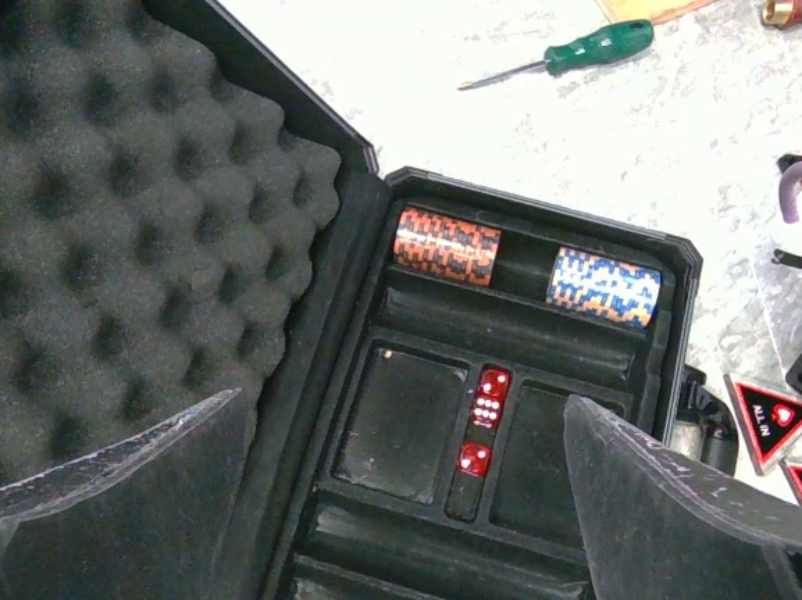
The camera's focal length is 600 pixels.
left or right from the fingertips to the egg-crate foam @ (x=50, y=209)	Left
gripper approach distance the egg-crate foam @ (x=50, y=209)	12.9 centimeters
